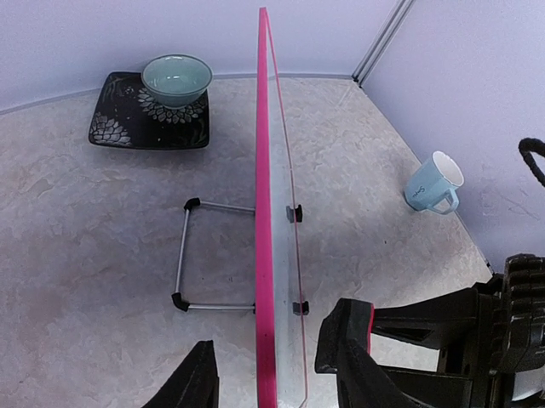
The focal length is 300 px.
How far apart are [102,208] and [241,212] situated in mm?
199

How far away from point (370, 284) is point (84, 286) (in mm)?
400

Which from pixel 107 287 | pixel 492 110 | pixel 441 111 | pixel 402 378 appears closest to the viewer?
pixel 402 378

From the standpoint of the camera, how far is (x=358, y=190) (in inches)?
21.41

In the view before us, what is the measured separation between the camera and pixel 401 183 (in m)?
0.604

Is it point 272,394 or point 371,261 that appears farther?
point 371,261

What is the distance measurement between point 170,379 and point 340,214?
0.452 meters

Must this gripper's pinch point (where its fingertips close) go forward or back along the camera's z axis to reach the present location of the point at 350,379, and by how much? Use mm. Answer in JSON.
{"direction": "back", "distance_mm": 20}

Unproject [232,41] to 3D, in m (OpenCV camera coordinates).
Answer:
(-0.085, -0.342, 0.562)

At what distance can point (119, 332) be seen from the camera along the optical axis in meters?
0.292

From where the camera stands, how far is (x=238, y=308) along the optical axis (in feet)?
1.163

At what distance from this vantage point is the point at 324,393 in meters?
0.326

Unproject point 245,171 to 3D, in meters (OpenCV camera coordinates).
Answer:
(-0.045, -0.054, 0.481)

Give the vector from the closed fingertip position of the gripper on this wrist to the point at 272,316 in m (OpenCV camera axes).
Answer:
(-0.001, -0.013, 0.003)

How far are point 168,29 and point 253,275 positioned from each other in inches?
18.08

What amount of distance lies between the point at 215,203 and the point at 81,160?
22.2cm

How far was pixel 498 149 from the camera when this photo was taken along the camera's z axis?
55.9 cm

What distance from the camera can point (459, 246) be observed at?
565 mm

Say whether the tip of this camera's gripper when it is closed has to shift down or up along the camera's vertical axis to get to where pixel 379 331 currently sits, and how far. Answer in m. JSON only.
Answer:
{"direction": "down", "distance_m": 0.028}

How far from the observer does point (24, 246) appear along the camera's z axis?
294mm

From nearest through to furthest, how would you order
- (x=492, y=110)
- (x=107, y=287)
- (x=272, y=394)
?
1. (x=272, y=394)
2. (x=107, y=287)
3. (x=492, y=110)

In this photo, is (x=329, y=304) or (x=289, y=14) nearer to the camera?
(x=329, y=304)

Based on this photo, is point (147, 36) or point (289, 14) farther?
point (289, 14)

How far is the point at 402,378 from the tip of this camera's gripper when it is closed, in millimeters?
83

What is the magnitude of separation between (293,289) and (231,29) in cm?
50.1

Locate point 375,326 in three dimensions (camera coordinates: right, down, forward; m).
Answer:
(0.061, 0.073, 0.163)

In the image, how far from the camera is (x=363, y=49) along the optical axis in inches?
29.75
